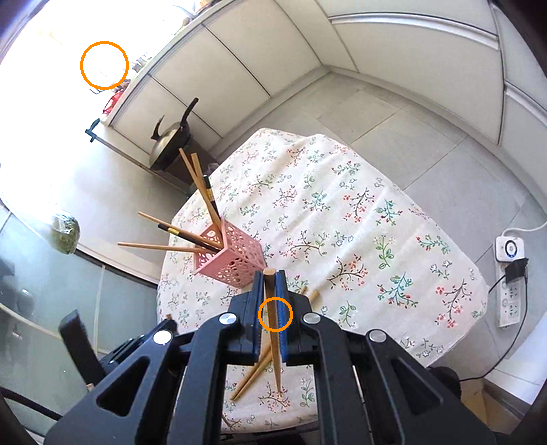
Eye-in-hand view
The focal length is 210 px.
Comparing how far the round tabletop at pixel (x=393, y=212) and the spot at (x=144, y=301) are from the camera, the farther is the spot at (x=144, y=301).
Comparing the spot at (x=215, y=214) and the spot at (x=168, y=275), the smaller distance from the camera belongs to the spot at (x=215, y=214).
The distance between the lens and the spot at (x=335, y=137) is 79.0 cm.
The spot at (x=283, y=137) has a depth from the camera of 52.2 cm.
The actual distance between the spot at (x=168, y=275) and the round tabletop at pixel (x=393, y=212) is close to 57.8 cm.
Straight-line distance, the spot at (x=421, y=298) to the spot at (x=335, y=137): 75.5 cm.
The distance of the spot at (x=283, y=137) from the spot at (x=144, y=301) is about 63.4 cm.
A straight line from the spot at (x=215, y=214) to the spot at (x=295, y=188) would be 16.6 cm long.
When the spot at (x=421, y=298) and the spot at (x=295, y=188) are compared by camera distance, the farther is the spot at (x=295, y=188).
